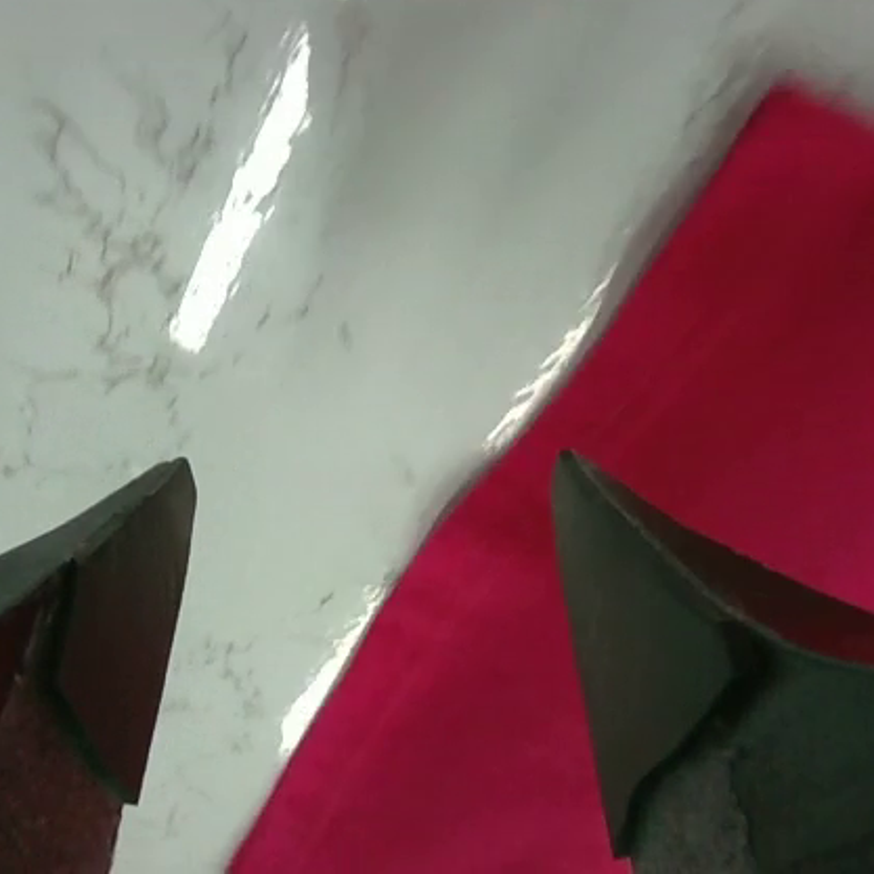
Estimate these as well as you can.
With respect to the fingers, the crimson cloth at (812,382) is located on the right.
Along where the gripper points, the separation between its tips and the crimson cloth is 4.7 cm.
